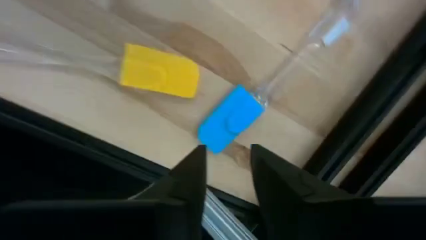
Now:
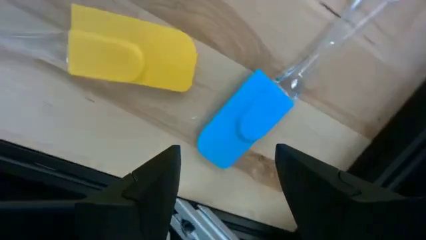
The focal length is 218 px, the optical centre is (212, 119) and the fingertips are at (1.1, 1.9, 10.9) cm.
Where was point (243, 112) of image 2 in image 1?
[230, 114]
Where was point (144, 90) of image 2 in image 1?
[164, 97]
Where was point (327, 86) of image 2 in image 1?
[288, 98]
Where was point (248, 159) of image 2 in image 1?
[233, 148]
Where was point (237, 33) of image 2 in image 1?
[226, 61]
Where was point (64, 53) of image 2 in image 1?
[118, 72]
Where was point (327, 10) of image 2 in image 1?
[284, 48]
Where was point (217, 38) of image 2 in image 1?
[212, 64]
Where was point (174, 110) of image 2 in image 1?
[182, 110]
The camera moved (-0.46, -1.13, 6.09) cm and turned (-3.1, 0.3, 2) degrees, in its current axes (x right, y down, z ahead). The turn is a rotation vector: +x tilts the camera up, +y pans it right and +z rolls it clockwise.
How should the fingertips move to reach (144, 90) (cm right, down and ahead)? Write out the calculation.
Match in image 1: (164, 97)
Lens distortion: small
Without the rotation = (164, 97) rotated by (3.1, -0.3, -2) degrees = (162, 87)
Parallax in x = 162 - 144 = 18 px
Pixels from centre = 162 - 212 = -50 px
Depth = (focal length * move right - pixels from centre * move ahead) / parallax = (218 * (-0.46) - (-50) * 6.09) / 18 = (-100.28 - (-304.5)) / 18 = 204.22 / 18 = 11.3 cm
Right of the camera = (x - centre x) * depth / focal length = (144 - 212) * 11.3 / 218 = -3.5 cm
Down from the camera = (y - centre y) * depth / focal length = (90 - 119) * 11.3 / 218 = -1.5 cm
From the fingertips = (right, down, depth) - fingertips = (-3.5, -1.5, 11.3) - (1.1, 1.9, 10.9) = (-4.6, -3.4, 0.4) cm
Between the fingers? no
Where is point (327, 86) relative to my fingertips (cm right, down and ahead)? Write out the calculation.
Match in image 1: (288, 98)
Lens distortion: small
Without the rotation = (288, 98) rotated by (3.1, -0.3, -2) degrees = (286, 83)
Parallax in x = 286 - 327 = -41 px
Pixels from centre = 286 - 212 = 74 px
Depth = (focal length * move right - pixels from centre * move ahead) / parallax = (218 * (-0.46) - 74 * 6.09) / (-41) = (-100.28 - 450.66) / (-41) = -550.94 / (-41) = 13.4 cm
Right of the camera = (x - centre x) * depth / focal length = (327 - 212) * 13.4 / 218 = 7.1 cm
Down from the camera = (y - centre y) * depth / focal length = (86 - 119) * 13.4 / 218 = -2.0 cm
From the fingertips = (right, down, depth) - fingertips = (7.1, -2.0, 13.4) - (1.1, 1.9, 10.9) = (6.0, -3.9, 2.5) cm
Between the fingers? no
